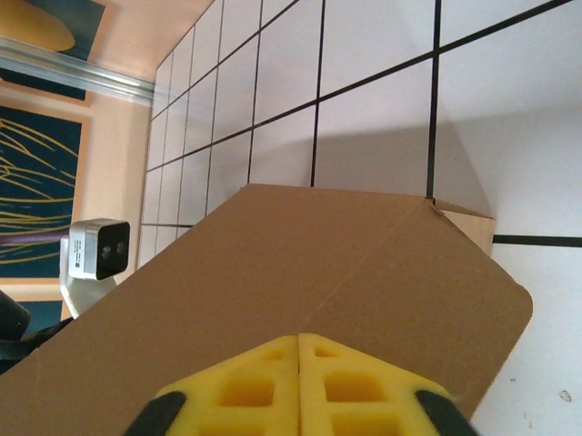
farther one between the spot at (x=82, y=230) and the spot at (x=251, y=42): spot at (x=251, y=42)
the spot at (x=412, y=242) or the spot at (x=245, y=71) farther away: spot at (x=245, y=71)
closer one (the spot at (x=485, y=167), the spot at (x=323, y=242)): spot at (x=323, y=242)
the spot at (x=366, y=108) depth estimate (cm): 23
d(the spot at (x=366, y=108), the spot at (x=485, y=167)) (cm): 9
